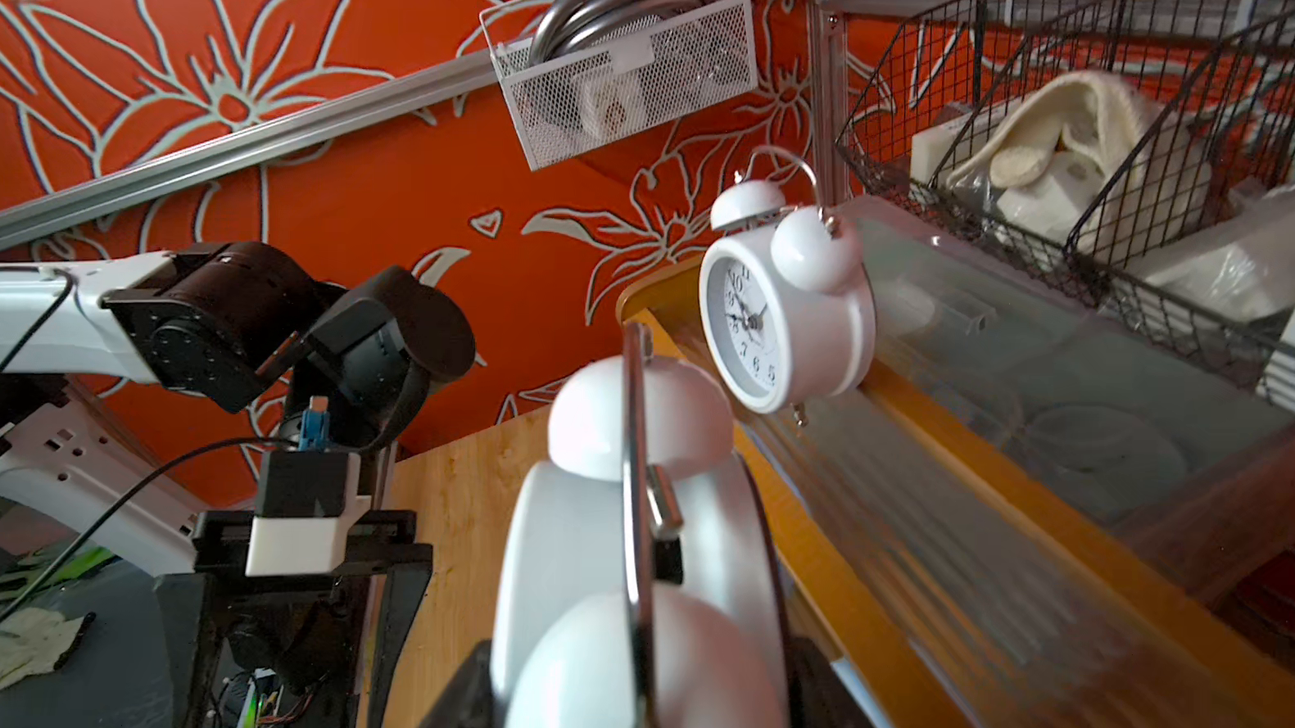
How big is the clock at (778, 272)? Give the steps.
Actual size ~ 9.6 cm
Opposite edges: (757, 180), (808, 398)
Apparent size = sqrt((808 - 757)**2 + (398 - 180)**2) = 224 px
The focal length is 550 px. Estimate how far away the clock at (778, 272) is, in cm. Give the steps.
Distance from the camera = focal length * actual size / apparent size = 550 * 9.6 / 224 = 23.6 cm
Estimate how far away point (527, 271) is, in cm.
77.2
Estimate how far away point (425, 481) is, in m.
0.77
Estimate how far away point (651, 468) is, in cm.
9.5
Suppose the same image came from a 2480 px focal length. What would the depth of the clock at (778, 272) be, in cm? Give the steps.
Distance from the camera = focal length * actual size / apparent size = 2480 * 9.6 / 224 = 106.3 cm
